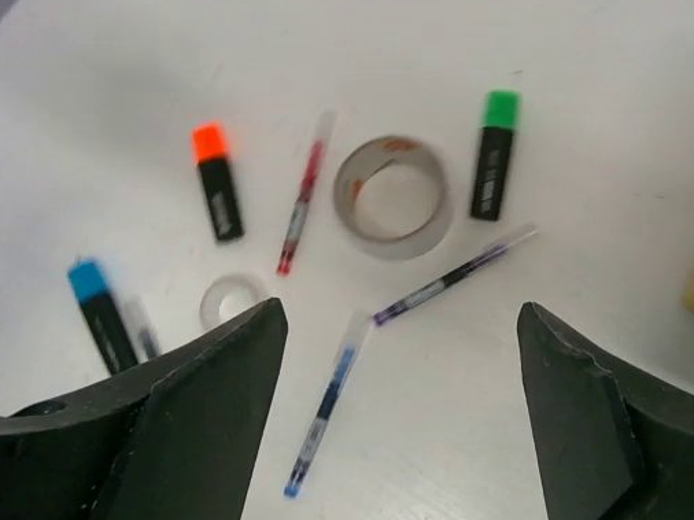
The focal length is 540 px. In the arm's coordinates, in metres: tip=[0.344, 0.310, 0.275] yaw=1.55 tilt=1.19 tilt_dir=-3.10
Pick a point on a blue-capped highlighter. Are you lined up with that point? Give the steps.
Blue-capped highlighter: pixel (98, 306)
Going straight down, the gripper lands at: (468, 378)
Error right in the image: about -0.299 m
Error up in the image: about 0.058 m
Image right, in the arm's axes = (cos(yaw), sin(yaw)) = (cos(1.55), sin(1.55)) = (0.021, 1.000)
Image up, in the arm's axes = (-sin(yaw), cos(yaw)) = (-1.000, 0.021)
Move = error right * image right + error up * image up = -0.299 * (0.021, 1.000) + 0.058 * (-1.000, 0.021) = (-0.064, -0.298) m
New position = tip + move = (0.344, 0.310) + (-0.064, -0.298) = (0.280, 0.012) m
Distance to move = sqrt((-0.064)^2 + (-0.298)^2) = 0.305 m
Lined up (within 0.02 m)? 0.305 >= 0.02, so no
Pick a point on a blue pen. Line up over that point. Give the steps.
Blue pen: pixel (360, 321)
Going straight down, the gripper lands at: (468, 378)
Error right in the image: about -0.083 m
Error up in the image: about 0.043 m
Image right, in the arm's axes = (cos(yaw), sin(yaw)) = (cos(1.55), sin(1.55)) = (0.021, 1.000)
Image up, in the arm's axes = (-sin(yaw), cos(yaw)) = (-1.000, 0.021)
Move = error right * image right + error up * image up = -0.083 * (0.021, 1.000) + 0.043 * (-1.000, 0.021) = (-0.045, -0.082) m
New position = tip + move = (0.344, 0.310) + (-0.045, -0.082) = (0.299, 0.228) m
Distance to move = sqrt((-0.045)^2 + (-0.082)^2) = 0.094 m
Already lined up (within 0.02 m)? 0.094 >= 0.02, so no
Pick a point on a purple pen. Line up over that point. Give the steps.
Purple pen: pixel (499, 249)
Going straight down, the gripper lands at: (468, 378)
Error right in the image: about 0.026 m
Error up in the image: about 0.095 m
Image right, in the arm's axes = (cos(yaw), sin(yaw)) = (cos(1.55), sin(1.55)) = (0.021, 1.000)
Image up, in the arm's axes = (-sin(yaw), cos(yaw)) = (-1.000, 0.021)
Move = error right * image right + error up * image up = 0.026 * (0.021, 1.000) + 0.095 * (-1.000, 0.021) = (-0.094, 0.028) m
New position = tip + move = (0.344, 0.310) + (-0.094, 0.028) = (0.250, 0.338) m
Distance to move = sqrt((-0.094)^2 + 0.028^2) = 0.098 m
Already lined up (within 0.02 m)? 0.098 >= 0.02, so no
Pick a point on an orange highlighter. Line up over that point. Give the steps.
Orange highlighter: pixel (210, 146)
Going straight down, the gripper lands at: (468, 378)
Error right in the image: about -0.213 m
Error up in the image: about 0.193 m
Image right, in the arm's axes = (cos(yaw), sin(yaw)) = (cos(1.55), sin(1.55)) = (0.021, 1.000)
Image up, in the arm's axes = (-sin(yaw), cos(yaw)) = (-1.000, 0.021)
Move = error right * image right + error up * image up = -0.213 * (0.021, 1.000) + 0.193 * (-1.000, 0.021) = (-0.197, -0.209) m
New position = tip + move = (0.344, 0.310) + (-0.197, -0.209) = (0.147, 0.101) m
Distance to move = sqrt((-0.197)^2 + (-0.209)^2) = 0.287 m
Already lined up (within 0.02 m)? 0.287 >= 0.02, so no
